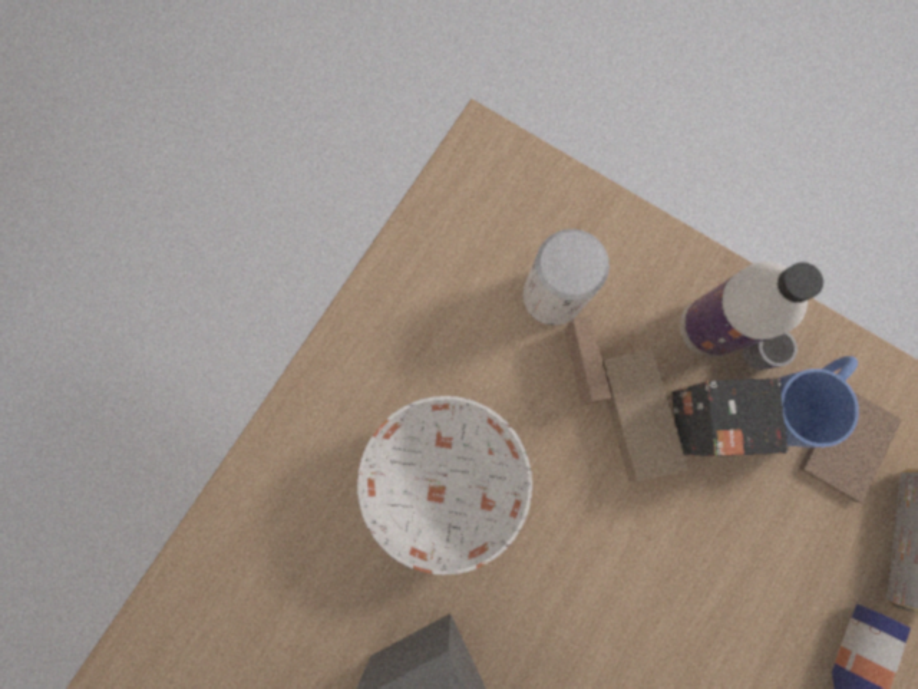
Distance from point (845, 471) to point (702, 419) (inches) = 7.3
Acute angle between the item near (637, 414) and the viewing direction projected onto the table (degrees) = 14
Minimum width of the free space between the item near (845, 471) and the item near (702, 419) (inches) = 2.4
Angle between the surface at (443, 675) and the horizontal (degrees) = 0
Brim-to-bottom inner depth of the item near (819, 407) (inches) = 2.9
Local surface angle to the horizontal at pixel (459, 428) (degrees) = 50
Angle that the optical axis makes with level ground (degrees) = 80
